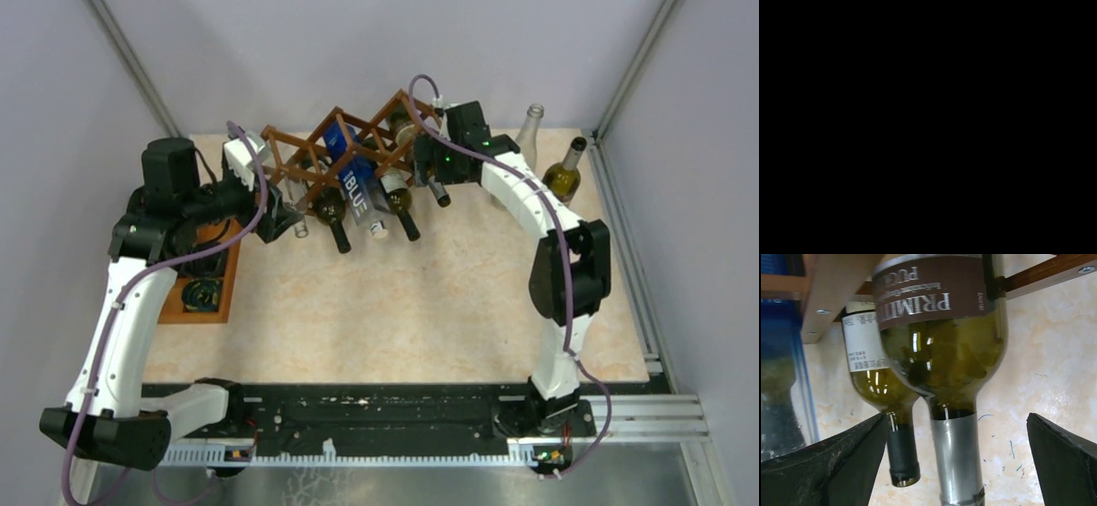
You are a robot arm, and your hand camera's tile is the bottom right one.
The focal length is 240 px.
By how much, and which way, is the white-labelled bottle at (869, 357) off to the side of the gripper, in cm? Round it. 7 to the left
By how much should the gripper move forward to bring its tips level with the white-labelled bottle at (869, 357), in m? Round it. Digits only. 0.06
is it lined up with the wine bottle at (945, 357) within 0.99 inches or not No
